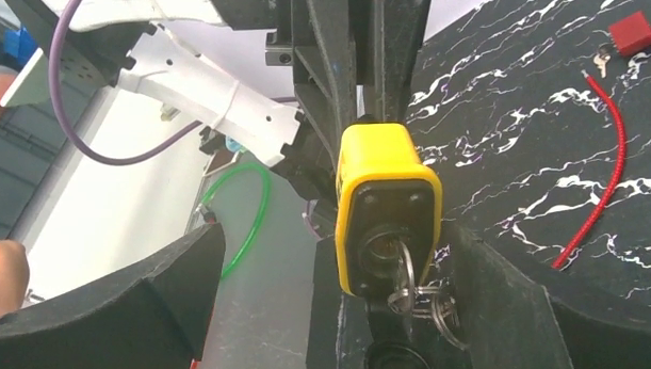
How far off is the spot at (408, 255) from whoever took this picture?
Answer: 12.6 centimeters.
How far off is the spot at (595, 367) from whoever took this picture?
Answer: 6.4 centimeters.
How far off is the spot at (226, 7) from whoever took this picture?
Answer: 31.5 centimeters.
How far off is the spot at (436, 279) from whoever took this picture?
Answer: 47.2 centimeters.
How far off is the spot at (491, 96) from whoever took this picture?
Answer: 54.7 centimeters.
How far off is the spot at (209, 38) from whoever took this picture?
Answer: 80.8 centimeters.
